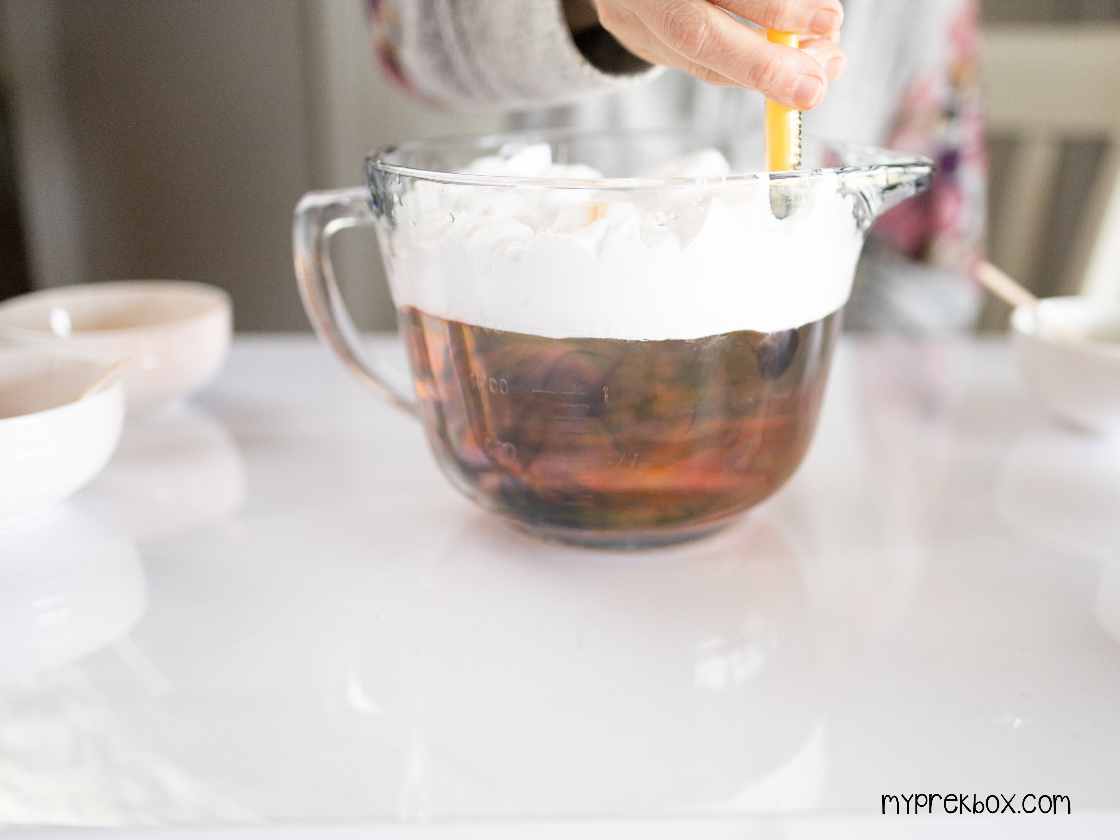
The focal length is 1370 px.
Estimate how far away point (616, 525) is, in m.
0.52
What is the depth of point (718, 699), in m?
0.46
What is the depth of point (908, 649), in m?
0.48
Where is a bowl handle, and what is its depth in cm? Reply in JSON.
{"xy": [326, 288], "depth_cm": 59.6}
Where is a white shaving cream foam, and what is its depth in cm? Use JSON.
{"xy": [622, 254], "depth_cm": 46.5}
